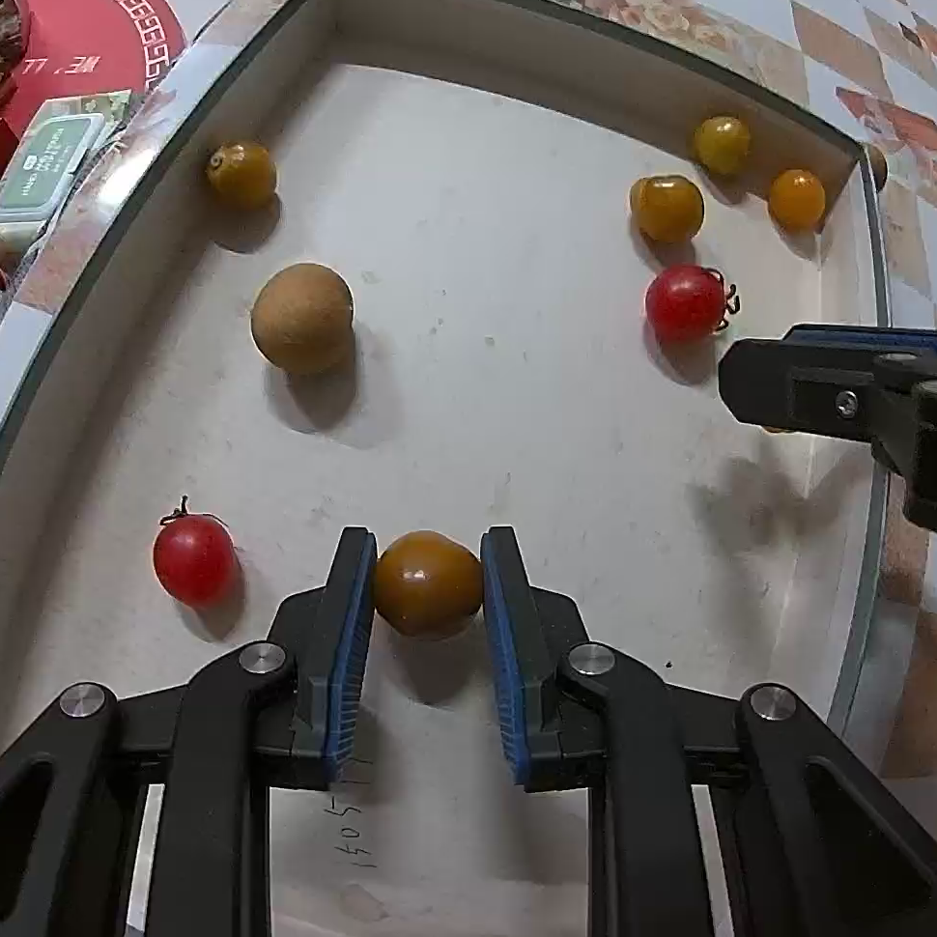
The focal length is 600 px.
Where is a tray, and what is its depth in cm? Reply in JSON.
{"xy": [778, 553], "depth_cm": 14.7}
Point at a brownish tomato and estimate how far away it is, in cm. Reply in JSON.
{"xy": [427, 581], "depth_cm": 11.2}
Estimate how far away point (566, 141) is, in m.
0.189
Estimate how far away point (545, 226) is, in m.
0.175
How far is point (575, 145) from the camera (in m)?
0.188
